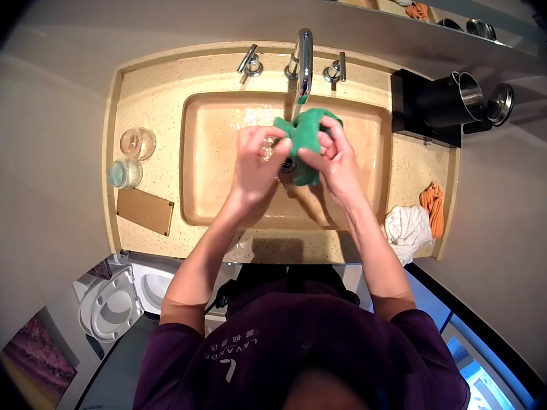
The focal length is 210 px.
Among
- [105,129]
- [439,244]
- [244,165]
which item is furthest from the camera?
[439,244]

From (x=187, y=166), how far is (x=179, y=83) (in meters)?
0.24

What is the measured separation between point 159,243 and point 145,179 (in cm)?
18.7

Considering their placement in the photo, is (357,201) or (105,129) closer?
(357,201)

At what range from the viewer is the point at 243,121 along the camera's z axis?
1.910 ft

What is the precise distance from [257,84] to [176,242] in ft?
1.54

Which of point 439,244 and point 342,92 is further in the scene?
point 439,244

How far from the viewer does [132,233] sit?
53.0 centimetres

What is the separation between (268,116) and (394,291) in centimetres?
54.4

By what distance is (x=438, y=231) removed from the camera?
0.50 m

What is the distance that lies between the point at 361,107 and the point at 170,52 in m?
0.59

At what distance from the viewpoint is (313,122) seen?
32.3cm

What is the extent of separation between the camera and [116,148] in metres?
0.48

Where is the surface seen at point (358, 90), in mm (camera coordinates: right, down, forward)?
(221, -304, 464)

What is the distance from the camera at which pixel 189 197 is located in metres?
0.58

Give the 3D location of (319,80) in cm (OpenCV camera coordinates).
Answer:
(11.5, -31.9, 45.8)

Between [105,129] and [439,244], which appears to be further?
[439,244]

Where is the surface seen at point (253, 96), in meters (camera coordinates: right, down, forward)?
(-0.061, -0.318, 0.556)

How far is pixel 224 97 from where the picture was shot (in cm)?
55.0

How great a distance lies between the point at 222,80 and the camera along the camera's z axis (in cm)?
45.4

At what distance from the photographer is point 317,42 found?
1.303 ft

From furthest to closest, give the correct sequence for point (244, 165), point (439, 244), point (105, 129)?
point (439, 244) > point (105, 129) > point (244, 165)

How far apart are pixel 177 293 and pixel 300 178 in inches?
13.08
